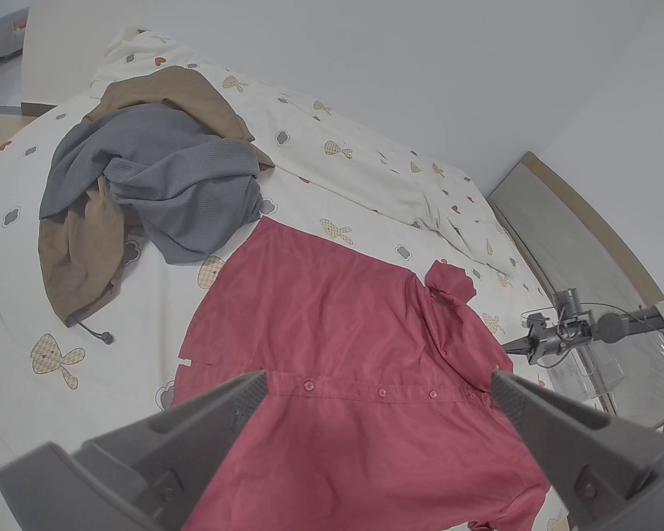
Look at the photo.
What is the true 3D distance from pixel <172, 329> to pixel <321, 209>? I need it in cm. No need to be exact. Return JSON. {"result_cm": 38}
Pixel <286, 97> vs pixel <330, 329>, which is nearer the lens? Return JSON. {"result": "pixel <330, 329>"}
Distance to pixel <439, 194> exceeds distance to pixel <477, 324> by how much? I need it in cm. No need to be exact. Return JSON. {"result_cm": 38}
